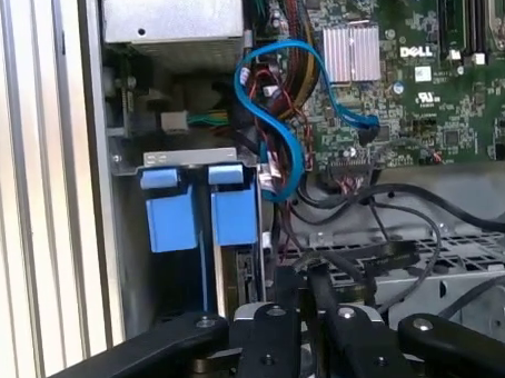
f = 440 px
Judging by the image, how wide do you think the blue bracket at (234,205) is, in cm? 2.1 centimetres.
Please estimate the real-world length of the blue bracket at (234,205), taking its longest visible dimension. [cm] 3.9 centimetres.
